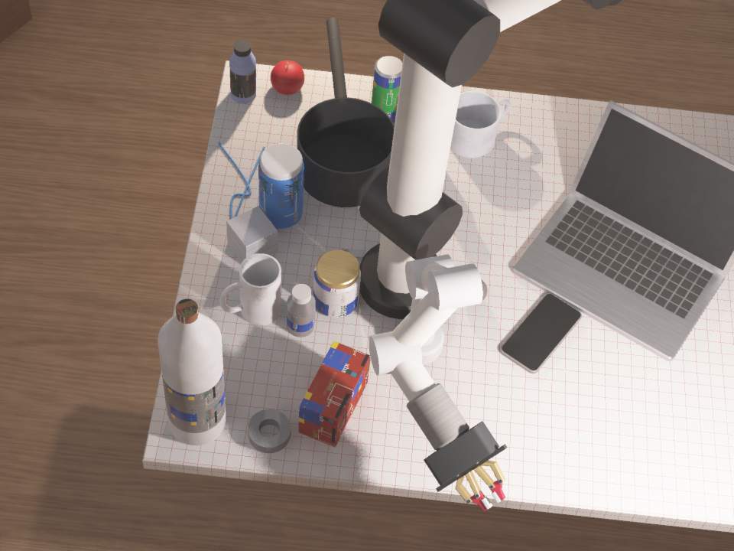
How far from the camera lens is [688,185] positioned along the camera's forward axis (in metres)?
2.201

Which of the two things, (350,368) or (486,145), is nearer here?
(350,368)

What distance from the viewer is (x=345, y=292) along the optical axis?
2091 mm

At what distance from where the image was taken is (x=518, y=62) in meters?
3.421

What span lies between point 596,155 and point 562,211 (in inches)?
4.42

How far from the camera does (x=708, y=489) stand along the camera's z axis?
6.616 feet

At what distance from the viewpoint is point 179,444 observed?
2.006 m

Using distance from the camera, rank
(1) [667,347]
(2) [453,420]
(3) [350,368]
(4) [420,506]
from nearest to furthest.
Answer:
1. (2) [453,420]
2. (3) [350,368]
3. (1) [667,347]
4. (4) [420,506]

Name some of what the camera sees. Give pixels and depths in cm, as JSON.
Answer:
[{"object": "pot", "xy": [342, 139], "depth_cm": 236.5}, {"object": "box", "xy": [333, 393], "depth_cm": 197.7}]

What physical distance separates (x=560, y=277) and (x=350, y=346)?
37.5 centimetres

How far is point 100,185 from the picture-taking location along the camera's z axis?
122.50 inches

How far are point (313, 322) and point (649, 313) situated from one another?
0.554m

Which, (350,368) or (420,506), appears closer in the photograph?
(350,368)

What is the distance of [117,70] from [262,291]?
57.14 inches

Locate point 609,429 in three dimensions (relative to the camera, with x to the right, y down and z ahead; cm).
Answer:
(37.8, 24.0, 206.5)

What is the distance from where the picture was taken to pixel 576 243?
7.389 feet

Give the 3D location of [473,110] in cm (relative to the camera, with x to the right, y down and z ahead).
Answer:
(19.2, -29.7, 239.1)

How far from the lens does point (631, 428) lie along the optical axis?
206.9 cm
